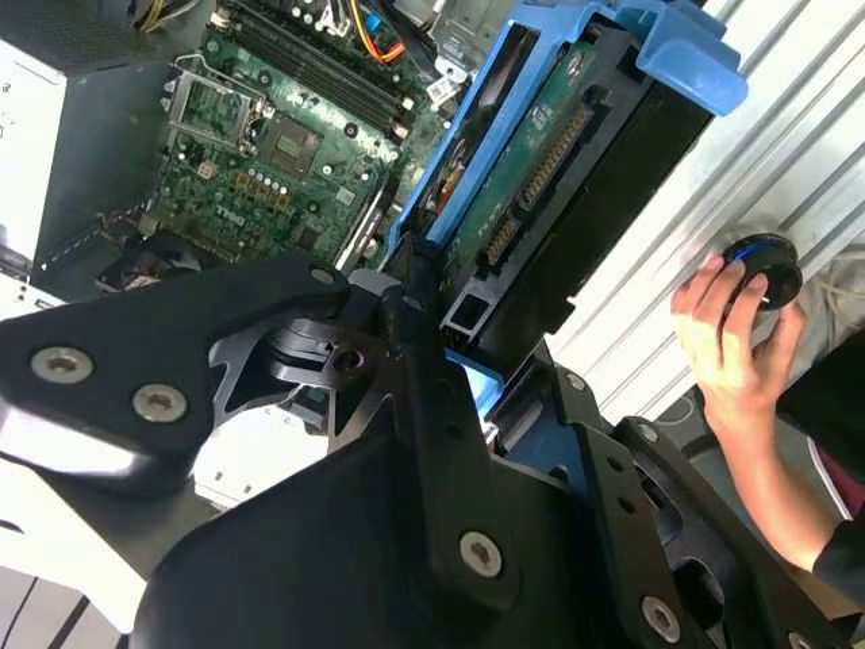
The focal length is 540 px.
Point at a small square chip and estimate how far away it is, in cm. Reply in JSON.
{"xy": [289, 145], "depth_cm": 43.3}
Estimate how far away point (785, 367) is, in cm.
46.2
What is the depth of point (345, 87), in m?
0.402
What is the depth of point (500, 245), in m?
0.118
